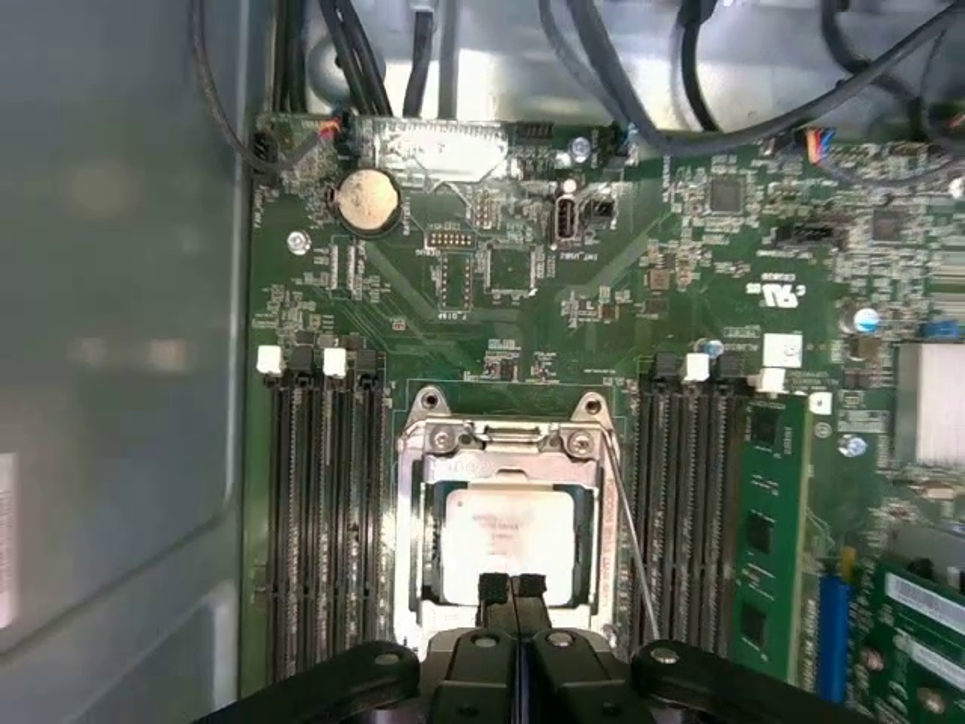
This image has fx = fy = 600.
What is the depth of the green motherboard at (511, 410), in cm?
20.9
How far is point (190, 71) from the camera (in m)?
0.16
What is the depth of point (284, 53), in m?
0.21
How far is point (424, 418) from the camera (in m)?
0.20
